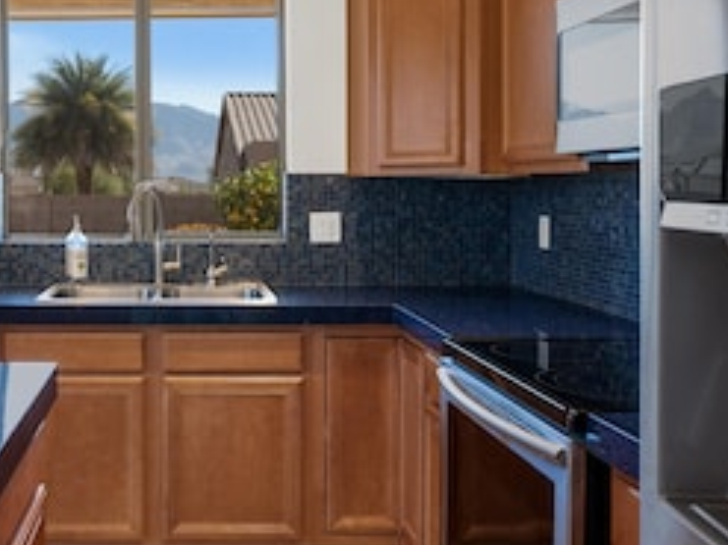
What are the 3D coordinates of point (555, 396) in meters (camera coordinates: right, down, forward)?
(0.32, 0.21, 1.85)

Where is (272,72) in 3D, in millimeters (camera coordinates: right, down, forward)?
(-354, -770, 3747)

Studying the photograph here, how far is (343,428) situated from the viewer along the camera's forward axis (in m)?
3.23

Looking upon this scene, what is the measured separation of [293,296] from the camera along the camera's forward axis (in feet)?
11.3

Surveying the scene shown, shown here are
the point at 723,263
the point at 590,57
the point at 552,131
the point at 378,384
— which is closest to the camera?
the point at 723,263

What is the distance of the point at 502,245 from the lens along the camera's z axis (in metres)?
3.81

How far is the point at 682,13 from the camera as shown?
1081 millimetres

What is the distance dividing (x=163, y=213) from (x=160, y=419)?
0.92 m

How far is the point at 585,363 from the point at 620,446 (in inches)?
20.7

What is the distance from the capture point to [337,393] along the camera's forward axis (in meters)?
3.22

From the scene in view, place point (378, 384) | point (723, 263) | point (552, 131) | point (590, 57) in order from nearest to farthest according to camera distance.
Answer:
point (723, 263), point (590, 57), point (552, 131), point (378, 384)

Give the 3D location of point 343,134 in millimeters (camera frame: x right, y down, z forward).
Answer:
(-86, -519, 3707)

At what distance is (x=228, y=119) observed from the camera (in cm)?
376

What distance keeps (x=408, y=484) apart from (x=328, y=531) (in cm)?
32

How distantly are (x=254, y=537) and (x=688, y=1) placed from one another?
2.51 meters

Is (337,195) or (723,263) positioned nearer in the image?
(723,263)

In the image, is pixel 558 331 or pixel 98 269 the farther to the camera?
pixel 98 269

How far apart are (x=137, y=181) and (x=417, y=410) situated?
1.41 meters

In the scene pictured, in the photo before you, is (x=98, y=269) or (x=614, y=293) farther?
(x=98, y=269)

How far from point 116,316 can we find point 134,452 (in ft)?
1.44

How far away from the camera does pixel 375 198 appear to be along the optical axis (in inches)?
147

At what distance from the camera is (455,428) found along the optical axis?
234 centimetres

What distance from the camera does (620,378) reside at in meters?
2.01
